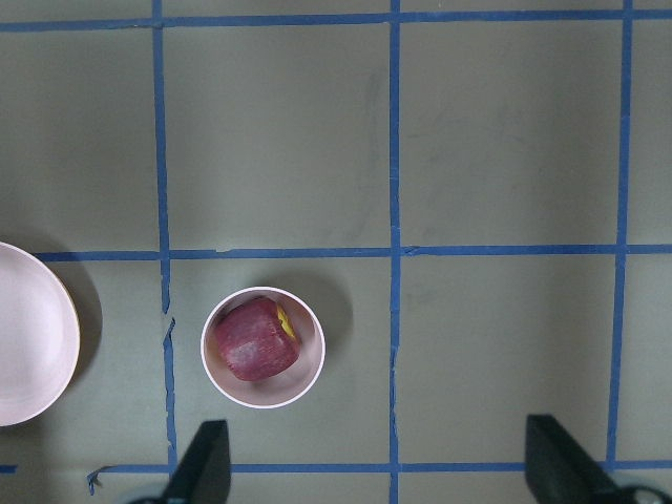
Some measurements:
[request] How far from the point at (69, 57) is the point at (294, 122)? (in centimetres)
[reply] 23.9cm
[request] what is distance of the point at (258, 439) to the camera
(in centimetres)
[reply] 54.3cm
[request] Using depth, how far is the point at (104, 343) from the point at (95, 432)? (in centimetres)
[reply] 10.3cm
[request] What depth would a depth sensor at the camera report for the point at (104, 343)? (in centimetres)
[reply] 52.9cm
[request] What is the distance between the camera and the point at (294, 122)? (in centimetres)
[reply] 50.1cm
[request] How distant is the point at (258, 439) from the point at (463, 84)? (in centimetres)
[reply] 43.8cm
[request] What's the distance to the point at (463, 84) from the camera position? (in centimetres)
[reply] 49.4cm
